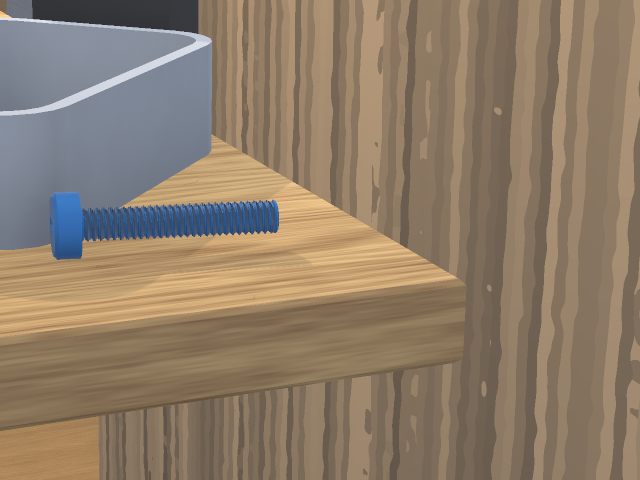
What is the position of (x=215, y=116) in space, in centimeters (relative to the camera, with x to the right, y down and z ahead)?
(-7.7, -9.1, 125.3)

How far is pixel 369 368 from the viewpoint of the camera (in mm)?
561

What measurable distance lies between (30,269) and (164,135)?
12.6cm

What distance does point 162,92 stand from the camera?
2.198ft

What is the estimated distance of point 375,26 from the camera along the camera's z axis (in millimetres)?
1004

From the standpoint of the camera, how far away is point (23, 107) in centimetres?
76.8

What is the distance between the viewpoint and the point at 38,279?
0.557 metres

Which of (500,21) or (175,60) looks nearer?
(175,60)

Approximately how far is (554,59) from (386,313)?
12.27 inches

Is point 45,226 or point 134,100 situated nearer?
point 45,226

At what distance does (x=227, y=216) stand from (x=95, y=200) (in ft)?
0.202

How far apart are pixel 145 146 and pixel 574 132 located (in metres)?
0.252

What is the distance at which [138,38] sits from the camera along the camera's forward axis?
0.741 metres

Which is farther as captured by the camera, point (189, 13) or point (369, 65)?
point (369, 65)

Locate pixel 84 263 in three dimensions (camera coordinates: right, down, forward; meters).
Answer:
(-0.080, 0.008, 0.575)

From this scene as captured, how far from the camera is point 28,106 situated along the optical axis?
767mm

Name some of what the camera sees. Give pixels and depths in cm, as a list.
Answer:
- bolt (151, 221): 58.1 cm

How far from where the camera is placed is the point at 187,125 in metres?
0.699
